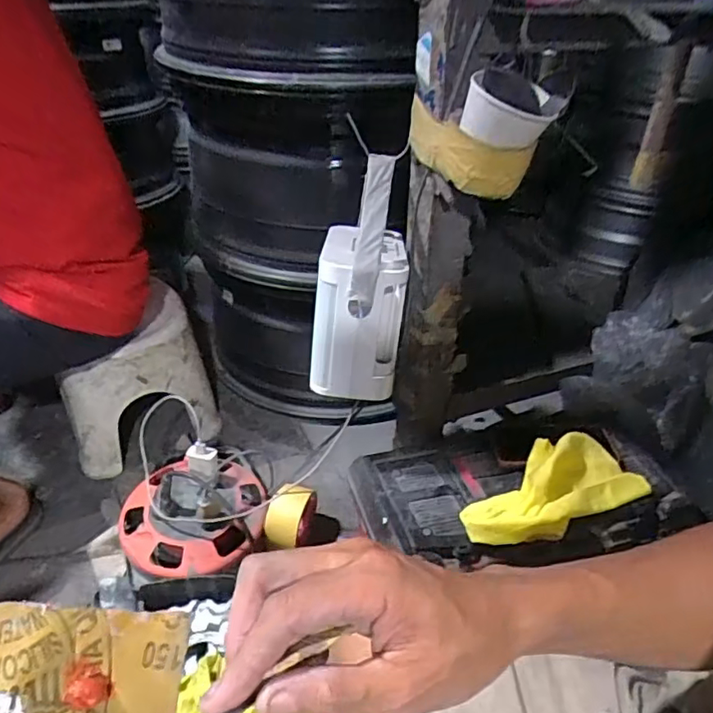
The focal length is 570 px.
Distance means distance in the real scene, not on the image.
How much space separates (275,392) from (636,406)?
623 mm

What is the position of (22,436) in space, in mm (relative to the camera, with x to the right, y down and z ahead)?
(-590, 141, 1000)

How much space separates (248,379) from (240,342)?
0.079 meters

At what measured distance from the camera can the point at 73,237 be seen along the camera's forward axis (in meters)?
0.696

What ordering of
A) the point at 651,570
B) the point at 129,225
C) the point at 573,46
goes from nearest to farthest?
the point at 651,570
the point at 573,46
the point at 129,225

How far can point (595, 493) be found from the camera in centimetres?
68.3

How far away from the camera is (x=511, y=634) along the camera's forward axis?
280 millimetres

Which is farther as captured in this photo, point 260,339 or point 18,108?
point 260,339

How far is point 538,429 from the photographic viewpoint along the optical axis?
0.951 meters

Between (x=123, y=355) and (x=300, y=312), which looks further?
(x=300, y=312)

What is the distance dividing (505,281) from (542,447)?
1.931 feet

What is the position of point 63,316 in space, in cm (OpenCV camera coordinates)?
(-36.6, -5.0, 70.6)

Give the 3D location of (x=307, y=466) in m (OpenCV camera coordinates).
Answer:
(-0.085, 0.192, 0.984)

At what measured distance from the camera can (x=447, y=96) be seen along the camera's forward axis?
555 millimetres

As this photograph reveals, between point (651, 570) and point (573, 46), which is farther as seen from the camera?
point (573, 46)

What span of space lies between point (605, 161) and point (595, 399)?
430mm

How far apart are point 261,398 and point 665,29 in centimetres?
82.2

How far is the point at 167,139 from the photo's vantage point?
4.209 ft

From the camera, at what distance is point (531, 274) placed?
4.057 ft

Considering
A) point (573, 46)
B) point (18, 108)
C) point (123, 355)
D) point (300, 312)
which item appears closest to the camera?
point (573, 46)

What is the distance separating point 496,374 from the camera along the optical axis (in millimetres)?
1449

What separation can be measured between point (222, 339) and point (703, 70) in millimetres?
875

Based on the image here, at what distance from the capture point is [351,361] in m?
0.638
